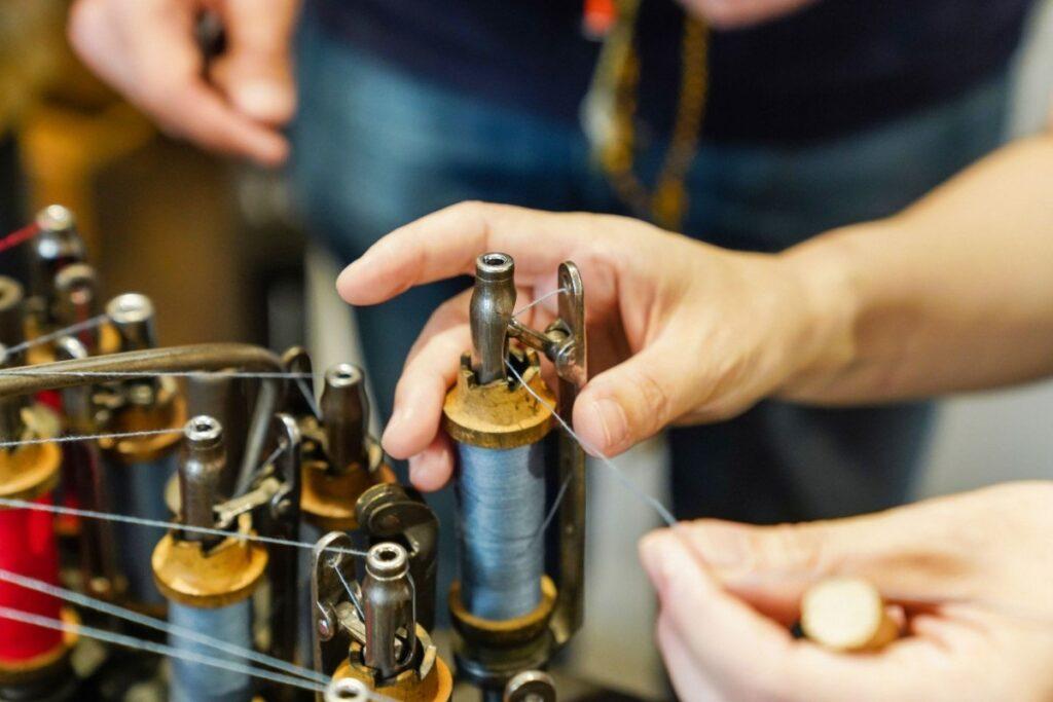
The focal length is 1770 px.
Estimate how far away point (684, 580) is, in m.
0.565
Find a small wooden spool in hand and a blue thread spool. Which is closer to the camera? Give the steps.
Small wooden spool in hand: at (846, 616), depth ≈ 54.5 cm
Blue thread spool: at (501, 528), depth ≈ 60.9 cm
Comparison: 54.5 < 60.9
Answer: small wooden spool in hand
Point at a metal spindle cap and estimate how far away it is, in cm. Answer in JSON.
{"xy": [492, 313], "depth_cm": 57.3}
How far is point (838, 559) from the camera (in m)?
0.586
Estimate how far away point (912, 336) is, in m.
0.796
